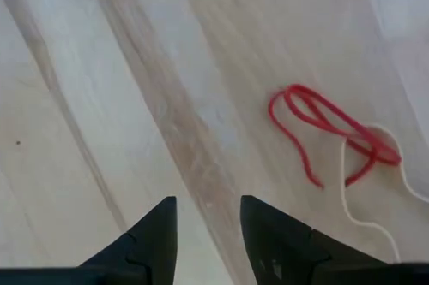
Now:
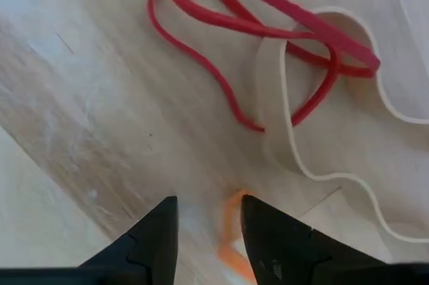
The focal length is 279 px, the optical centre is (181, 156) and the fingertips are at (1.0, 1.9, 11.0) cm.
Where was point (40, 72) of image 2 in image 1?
[200, 129]
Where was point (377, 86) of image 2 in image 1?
[401, 172]
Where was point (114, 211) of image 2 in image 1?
[219, 219]
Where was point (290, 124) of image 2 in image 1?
[343, 184]
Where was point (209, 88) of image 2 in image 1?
[294, 155]
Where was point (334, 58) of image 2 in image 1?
[374, 151]
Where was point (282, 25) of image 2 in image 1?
[344, 128]
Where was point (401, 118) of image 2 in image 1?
[416, 196]
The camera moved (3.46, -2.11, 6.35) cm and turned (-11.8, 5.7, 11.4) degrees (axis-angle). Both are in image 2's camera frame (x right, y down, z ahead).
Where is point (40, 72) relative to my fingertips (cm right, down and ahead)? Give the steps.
Same point in image 1: (200, 129)
Lens distortion: small
With the camera's turn undone = (200, 129) rotated by (11.8, -5.7, -11.4) degrees = (161, 69)
Parallax in x = 161 - 40 = 121 px
Pixels from centre = 161 - 181 = -20 px
Depth = (focal length × move right - pixels from centre × move ahead) / parallax = (279 × 3.46 - (-20) × 6.35) / 121 = (965.34 - (-127)) / 121 = 1092.34 / 121 = 9.0 cm
Right of the camera = (x - centre x) × depth / focal length = (40 - 181) × 9.0 / 279 = -4.5 cm
Down from the camera = (y - centre y) × depth / focal length = (72 - 156) × 9.0 / 279 = -2.7 cm
From the fingertips = (right, down, depth) - fingertips = (-4.5, -2.7, 9.0) - (1.0, 1.9, 11.0) = (-5.5, -4.6, -2.0) cm
Between the fingers? no
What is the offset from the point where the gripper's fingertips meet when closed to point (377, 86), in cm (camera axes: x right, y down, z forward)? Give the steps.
Same point in image 1: (401, 172)
Lens distortion: small, but there's too little parallax to triangulate reliably
Estimated depth ≈ 9.4 cm
Right of the camera = (x - centre x) × depth / focal length = (377 - 181) × 9.4 / 279 = 6.6 cm
Down from the camera = (y - centre y) × depth / focal length = (86 - 156) × 9.4 / 279 = -2.4 cm
From the fingertips = (right, down, depth) - fingertips = (6.6, -2.4, 9.4) - (1.0, 1.9, 11.0) = (5.6, -4.3, -1.6) cm
Between the fingers? no
